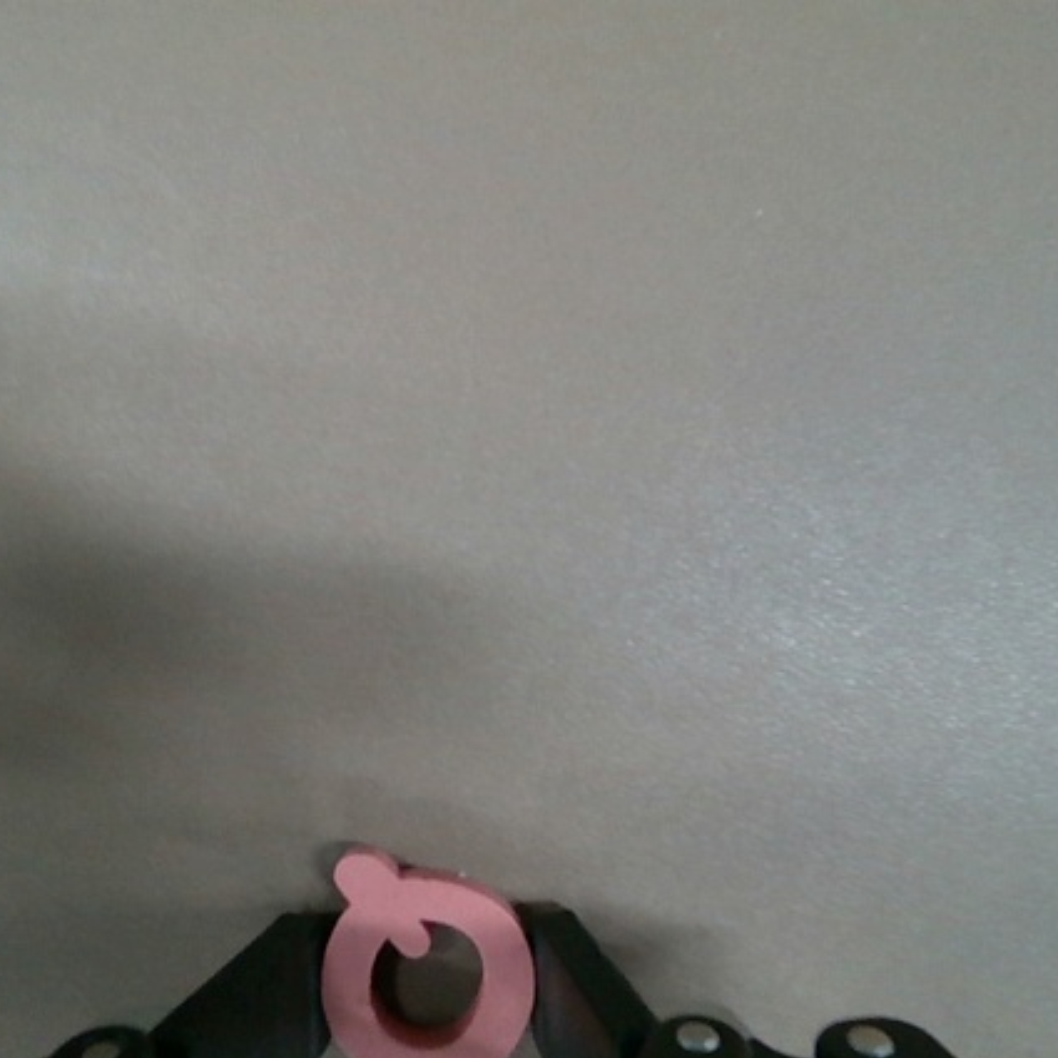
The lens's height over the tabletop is 15.4 cm.
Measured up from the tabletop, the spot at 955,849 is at 0.0 cm.
